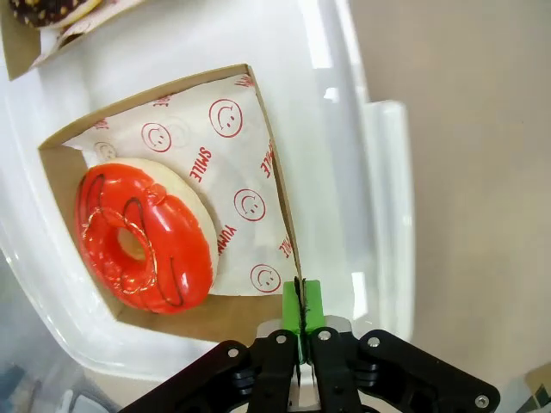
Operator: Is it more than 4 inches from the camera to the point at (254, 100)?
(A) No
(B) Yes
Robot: B
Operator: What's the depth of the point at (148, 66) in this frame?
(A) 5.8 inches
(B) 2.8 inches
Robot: A
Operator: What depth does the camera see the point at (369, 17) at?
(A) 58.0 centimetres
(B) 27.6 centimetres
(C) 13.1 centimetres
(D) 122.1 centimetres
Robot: C
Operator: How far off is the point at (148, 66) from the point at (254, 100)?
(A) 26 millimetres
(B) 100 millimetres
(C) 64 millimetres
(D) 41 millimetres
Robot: C
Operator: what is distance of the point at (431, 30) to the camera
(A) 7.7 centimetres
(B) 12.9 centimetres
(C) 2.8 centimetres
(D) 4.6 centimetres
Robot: B
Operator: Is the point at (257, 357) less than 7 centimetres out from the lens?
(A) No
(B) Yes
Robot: A
